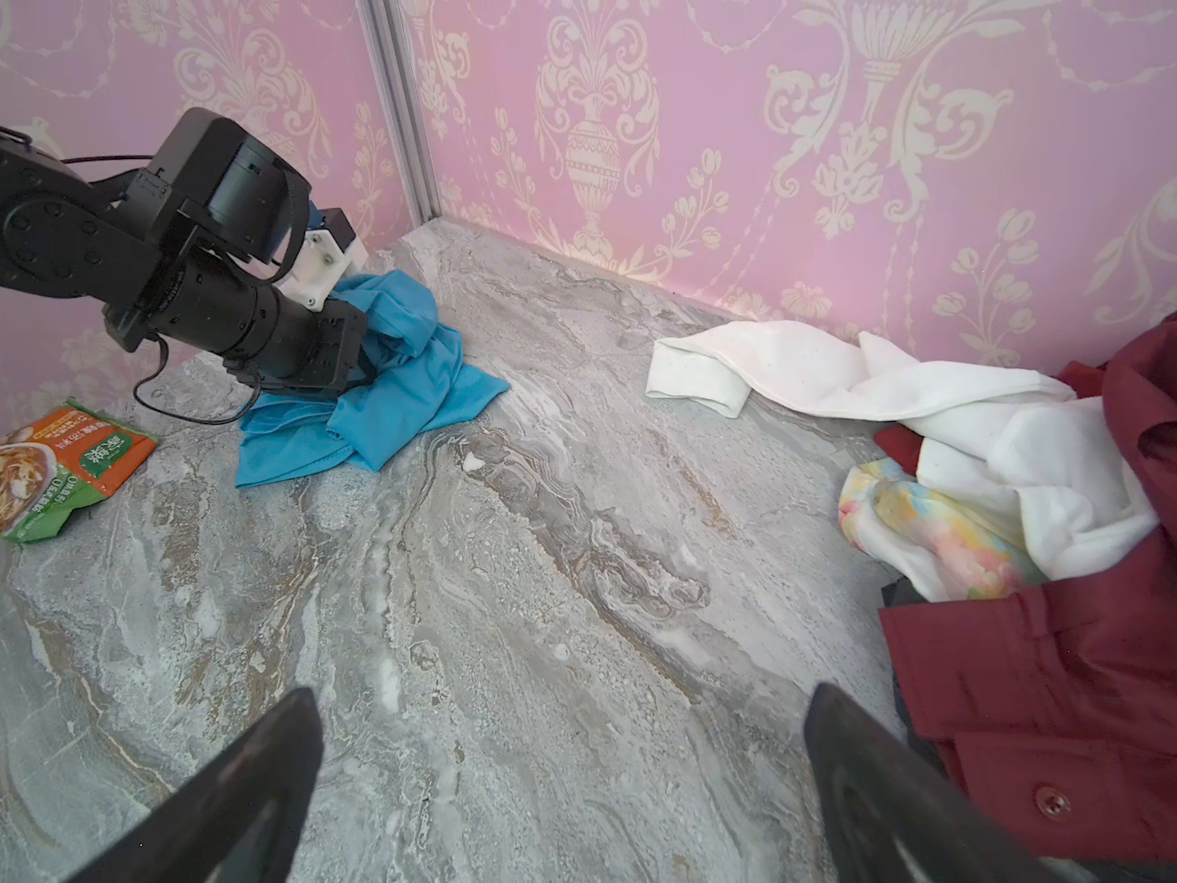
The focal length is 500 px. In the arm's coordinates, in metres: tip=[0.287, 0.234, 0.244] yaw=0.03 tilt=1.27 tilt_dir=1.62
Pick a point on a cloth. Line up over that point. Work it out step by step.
Cloth: pixel (301, 436)
Where the gripper would land: (578, 878)
Error right in the image: about -0.239 m
Error up in the image: about 0.289 m
Image right, in the arm's axes = (cos(yaw), sin(yaw)) = (cos(0.03), sin(0.03)) = (1.000, 0.030)
Image up, in the arm's axes = (-sin(yaw), cos(yaw)) = (-0.030, 1.000)
Move = error right * image right + error up * image up = -0.239 * (1.000, 0.030) + 0.289 * (-0.030, 1.000) = (-0.248, 0.282) m
Goal = tip + move = (0.287, 0.234) + (-0.248, 0.282) = (0.039, 0.516) m
Length of the move = sqrt((-0.248)^2 + 0.282^2) = 0.376 m
Already lined up (within 0.02 m)? 0.376 >= 0.02, so no
